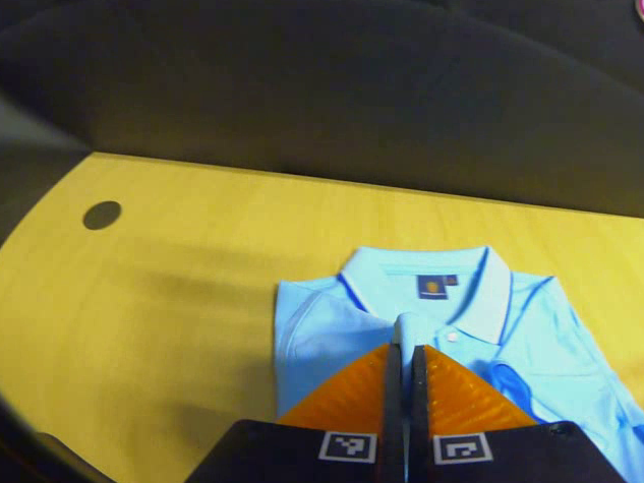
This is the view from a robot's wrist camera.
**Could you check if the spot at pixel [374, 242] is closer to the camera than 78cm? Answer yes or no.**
yes

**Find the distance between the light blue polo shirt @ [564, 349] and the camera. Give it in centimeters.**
Close to 21cm.

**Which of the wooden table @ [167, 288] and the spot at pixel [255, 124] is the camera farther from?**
The spot at pixel [255, 124], by depth.

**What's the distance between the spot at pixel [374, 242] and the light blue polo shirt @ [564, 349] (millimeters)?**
That's roughly 212mm.

